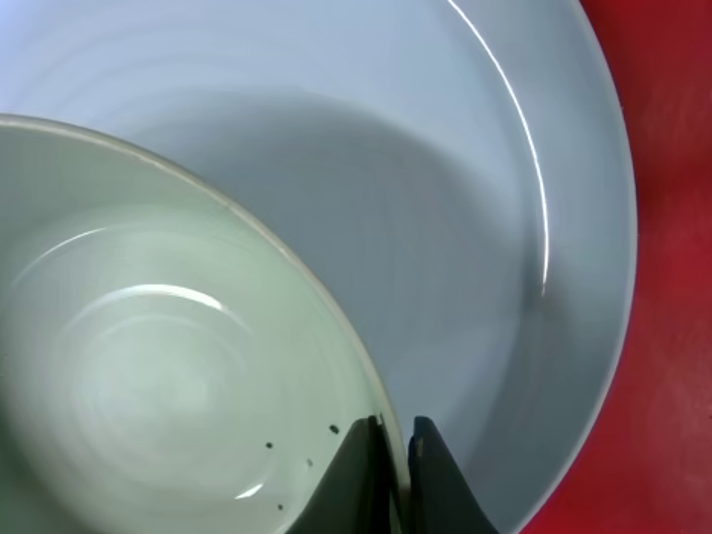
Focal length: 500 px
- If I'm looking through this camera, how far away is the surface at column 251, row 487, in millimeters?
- 123 millimeters or so.
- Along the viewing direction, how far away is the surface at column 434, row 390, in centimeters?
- The depth is 11.6 centimeters.
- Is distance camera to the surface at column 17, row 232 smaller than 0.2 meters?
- Yes
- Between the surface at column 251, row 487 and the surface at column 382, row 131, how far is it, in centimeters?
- I'd say 9.1 centimeters.
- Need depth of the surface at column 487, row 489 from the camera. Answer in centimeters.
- It's 11.2 centimeters away.
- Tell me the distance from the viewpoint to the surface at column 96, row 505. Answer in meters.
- 0.127 meters, roughly.
